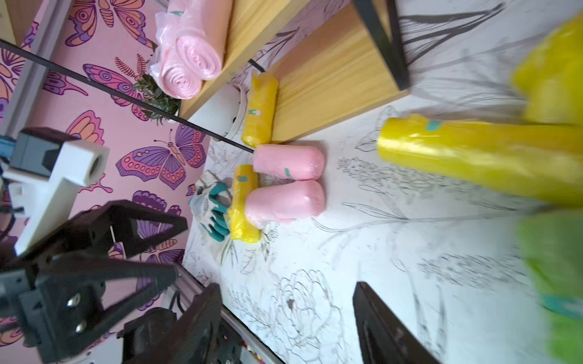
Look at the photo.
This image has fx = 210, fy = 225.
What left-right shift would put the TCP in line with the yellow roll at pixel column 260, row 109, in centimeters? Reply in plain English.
Measured left/right from the fingertips, the yellow roll at pixel column 260, row 109 sits 5.3 centimeters left.
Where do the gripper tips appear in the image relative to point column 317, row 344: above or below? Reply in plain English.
In the image, the gripper tips are above point column 317, row 344.
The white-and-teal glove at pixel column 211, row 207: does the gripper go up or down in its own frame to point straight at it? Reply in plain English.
To aim directly at the white-and-teal glove at pixel column 211, row 207, the end effector must shift, in its own frame, down.
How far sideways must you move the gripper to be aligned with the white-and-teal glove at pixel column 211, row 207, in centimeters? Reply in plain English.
Measured sideways from the fingers, the position of the white-and-teal glove at pixel column 211, row 207 is 18.2 centimeters left.
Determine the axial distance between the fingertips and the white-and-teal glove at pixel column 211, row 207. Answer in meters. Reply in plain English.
The forward distance from the fingertips along the gripper's axis to the white-and-teal glove at pixel column 211, row 207 is 0.346 meters.
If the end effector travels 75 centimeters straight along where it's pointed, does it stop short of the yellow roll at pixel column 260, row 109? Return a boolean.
False
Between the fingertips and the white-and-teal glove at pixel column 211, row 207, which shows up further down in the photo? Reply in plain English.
The fingertips are further down in the photo.
